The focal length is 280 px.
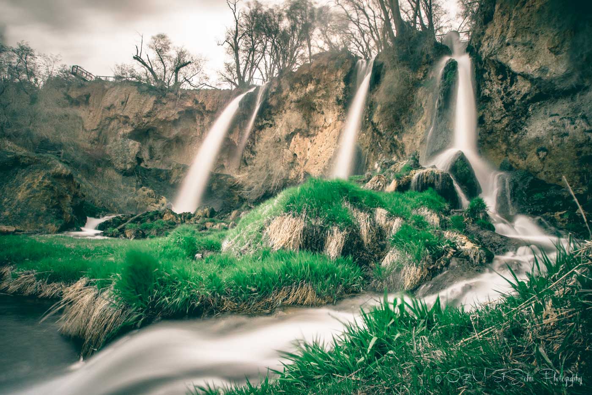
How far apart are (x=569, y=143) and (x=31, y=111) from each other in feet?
112

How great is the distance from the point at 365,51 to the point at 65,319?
2639cm

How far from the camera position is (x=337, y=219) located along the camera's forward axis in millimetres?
5414

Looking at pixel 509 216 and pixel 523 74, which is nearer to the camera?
pixel 509 216

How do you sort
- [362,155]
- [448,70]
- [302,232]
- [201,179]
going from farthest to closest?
[201,179], [362,155], [448,70], [302,232]

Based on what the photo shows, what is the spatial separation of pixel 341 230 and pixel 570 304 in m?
4.00

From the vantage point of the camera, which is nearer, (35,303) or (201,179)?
(35,303)

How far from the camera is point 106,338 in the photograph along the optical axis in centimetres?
309

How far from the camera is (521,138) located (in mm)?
11672

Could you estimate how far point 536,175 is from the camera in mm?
11039

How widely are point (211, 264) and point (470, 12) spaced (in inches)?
681

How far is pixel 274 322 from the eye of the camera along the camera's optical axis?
325 centimetres

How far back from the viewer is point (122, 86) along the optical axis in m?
31.0

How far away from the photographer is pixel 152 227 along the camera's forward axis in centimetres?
1326

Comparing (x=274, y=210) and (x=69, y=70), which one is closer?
(x=274, y=210)

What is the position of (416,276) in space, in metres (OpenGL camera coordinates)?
(1.90, -1.25, -4.43)

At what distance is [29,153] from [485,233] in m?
19.2

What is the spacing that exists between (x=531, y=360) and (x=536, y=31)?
14.6 metres

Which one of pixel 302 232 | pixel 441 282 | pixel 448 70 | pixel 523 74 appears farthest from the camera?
pixel 448 70

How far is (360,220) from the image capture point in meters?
5.64

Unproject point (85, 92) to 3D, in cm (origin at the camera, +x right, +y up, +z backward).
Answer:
(-2386, 1192, -3177)

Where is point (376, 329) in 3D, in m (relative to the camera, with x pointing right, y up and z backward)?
(0.58, -0.95, -2.02)

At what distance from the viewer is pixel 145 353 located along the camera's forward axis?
9.16ft
